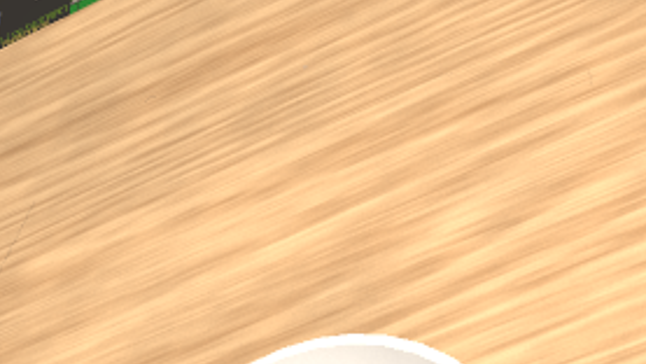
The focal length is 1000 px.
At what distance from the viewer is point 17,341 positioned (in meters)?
0.354

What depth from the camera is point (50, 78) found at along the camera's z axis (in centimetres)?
44.4

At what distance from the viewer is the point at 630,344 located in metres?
0.249

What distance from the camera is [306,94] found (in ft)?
1.193

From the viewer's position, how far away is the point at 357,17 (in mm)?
376

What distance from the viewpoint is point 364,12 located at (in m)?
0.376
